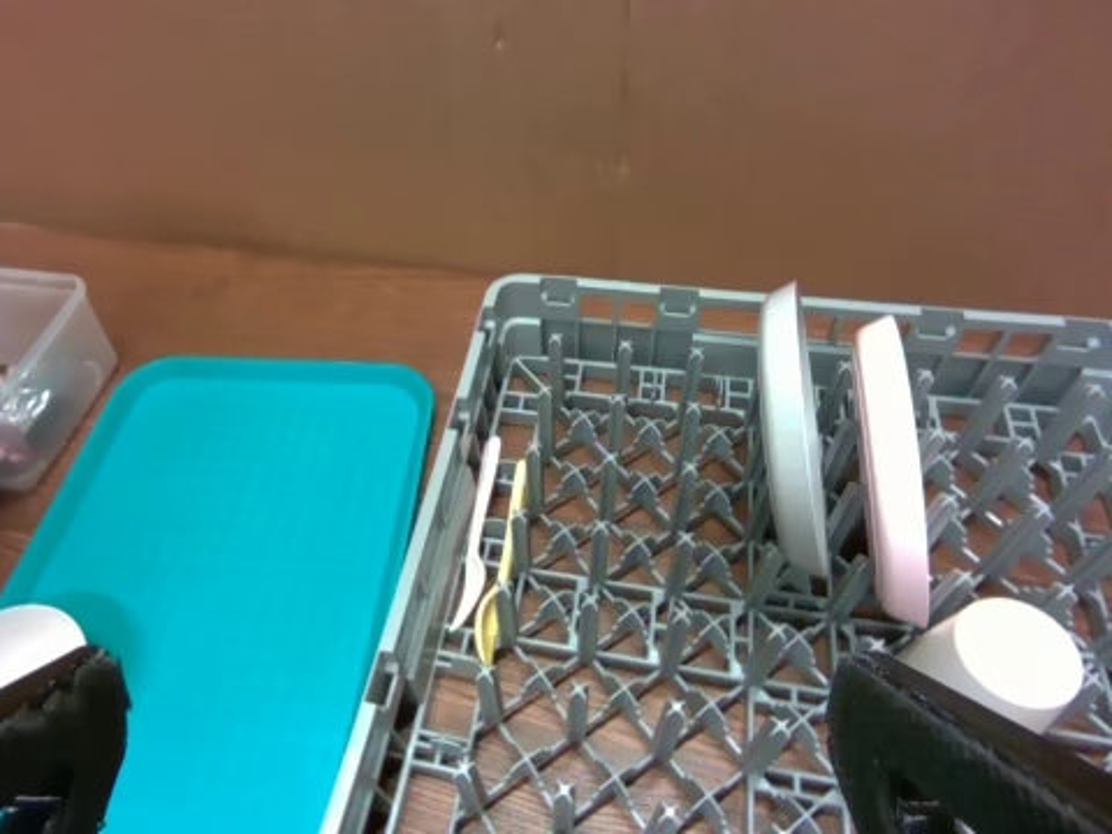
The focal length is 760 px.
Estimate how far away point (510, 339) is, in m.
0.617
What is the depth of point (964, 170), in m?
0.560
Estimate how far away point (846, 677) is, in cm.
9.2
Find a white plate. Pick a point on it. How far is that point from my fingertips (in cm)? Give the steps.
Where the fingertips would meet: pixel (473, 691), depth ≈ 9.5 cm
White plate: pixel (788, 397), depth ≈ 39.2 cm
Ahead = object depth - fingertip depth = 39.2 - 9.5 = 29.7 cm
Right of the fingertips ≈ 16.4 cm
Down from the fingertips ≈ -4.4 cm
Straight-line distance = √(ahead² + right² + down²) = √(29.7² + 16.4² + (-4.4)²) = 34.2 cm
